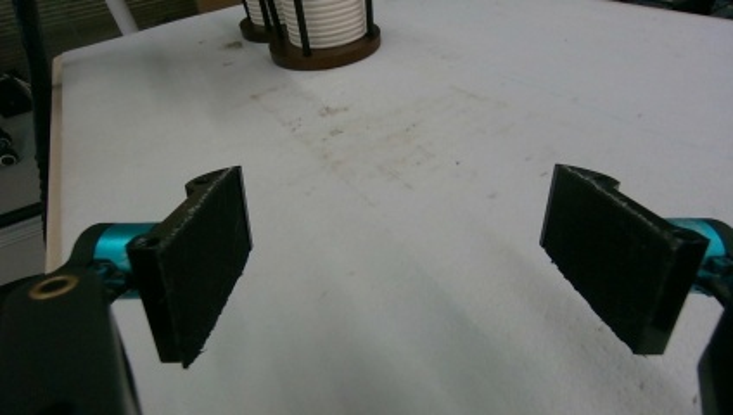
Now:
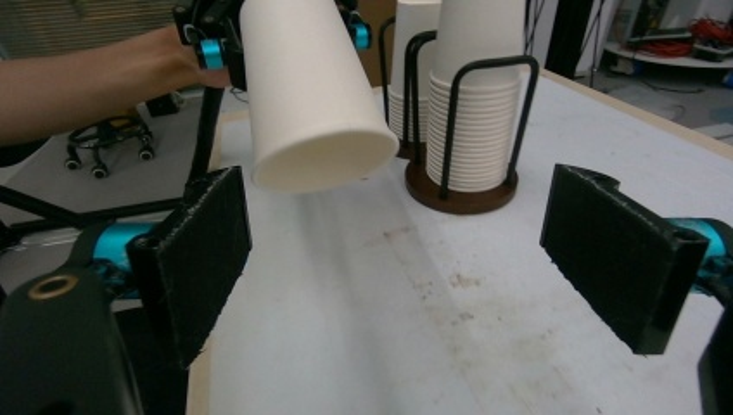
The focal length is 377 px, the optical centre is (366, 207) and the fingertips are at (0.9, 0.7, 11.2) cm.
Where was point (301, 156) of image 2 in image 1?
out of view
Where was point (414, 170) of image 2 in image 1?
[279, 43]
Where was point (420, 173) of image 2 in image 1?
[285, 44]
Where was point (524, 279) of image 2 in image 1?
[390, 97]
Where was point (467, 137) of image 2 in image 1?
out of view
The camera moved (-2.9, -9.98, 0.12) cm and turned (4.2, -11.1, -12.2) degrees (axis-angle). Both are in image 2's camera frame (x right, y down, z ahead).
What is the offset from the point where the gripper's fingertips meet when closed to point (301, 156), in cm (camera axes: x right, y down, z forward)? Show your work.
In image 1: out of view, so can't triangulate
Depth ≈ 16.0 cm
Right of the camera = (x - centre x) * depth / focal length = (301 - 366) * 16.0 / 377 = -2.8 cm
Down from the camera = (y - centre y) * depth / focal length = (156 - 207) * 16.0 / 377 = -2.2 cm
Offset = (right, down, depth) - fingertips = (-2.8, -2.2, 16.0) - (0.9, 0.7, 11.2) = (-3.7, -2.9, 4.8) cm
Between the fingers? no
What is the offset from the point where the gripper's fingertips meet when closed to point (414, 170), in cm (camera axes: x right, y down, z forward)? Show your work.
In image 1: (279, 43)
Lens distortion: small
Without the rotation = (279, 43) rotated by (-4.2, 11.1, 12.2) degrees = (386, 71)
Disparity in y = 71 - 170 = -99 px
Pixels from centre = 71 - 207 = -136 px
Depth = (focal length * move down - pixels from centre * move ahead) / disparity = (377 * (-9.98) - (-136) * 0.12) / (-99) = (-3762.46 - (-16.32)) / (-99) = -3746.14 / (-99) = 37.8 cm
Right of the camera = (x - centre x) * depth / focal length = (414 - 366) * 37.8 / 377 = 4.8 cm
Down from the camera = (y - centre y) * depth / focal length = (170 - 207) * 37.8 / 377 = -3.7 cm
Offset = (right, down, depth) - fingertips = (4.8, -3.7, 37.8) - (0.9, 0.7, 11.2) = (3.9, -4.4, 26.6) cm
Between the fingers? no
